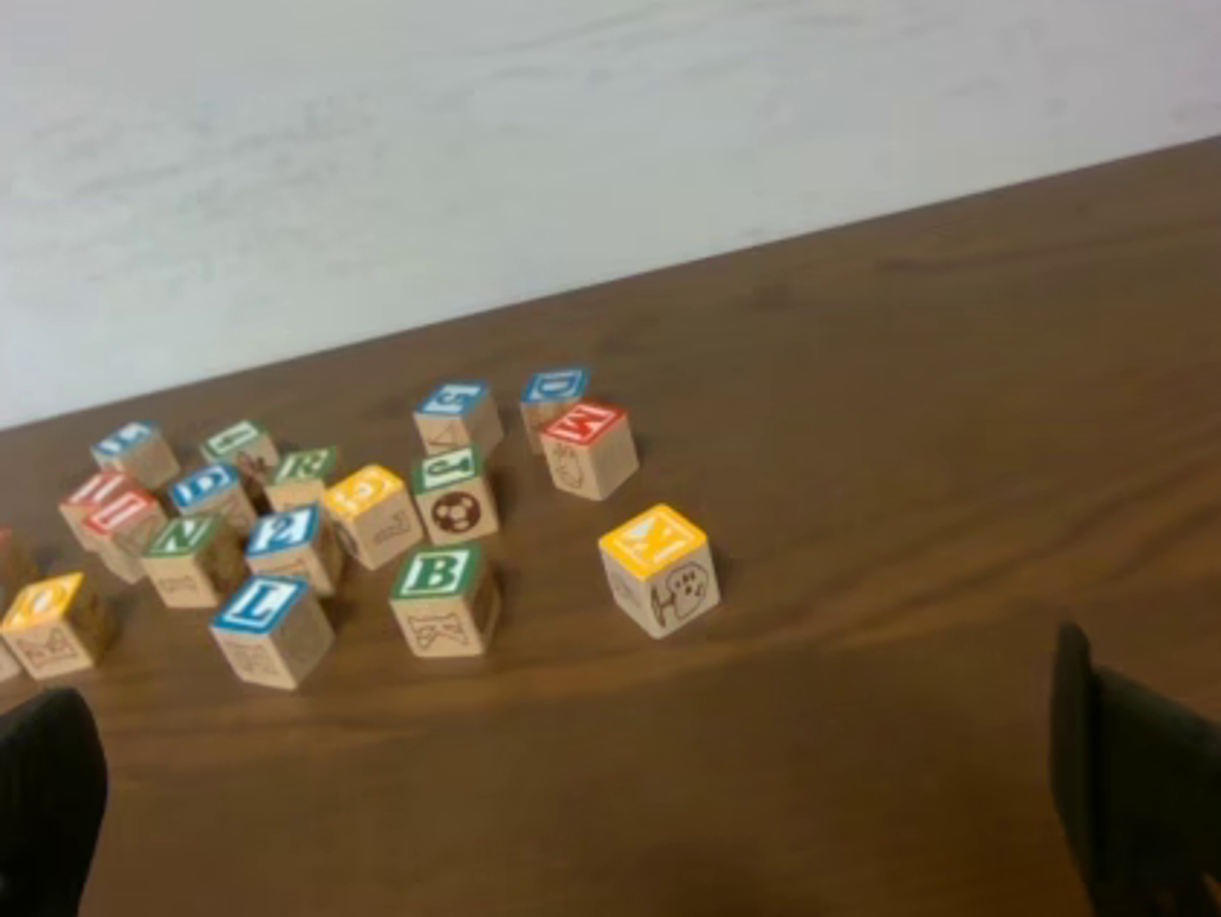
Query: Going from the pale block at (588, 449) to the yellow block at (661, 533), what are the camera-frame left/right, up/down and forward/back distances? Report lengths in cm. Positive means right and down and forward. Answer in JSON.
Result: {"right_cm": 2.3, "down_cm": 2.8, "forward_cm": -6.7}
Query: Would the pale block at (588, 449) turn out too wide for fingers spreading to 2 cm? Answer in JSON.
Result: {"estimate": true}
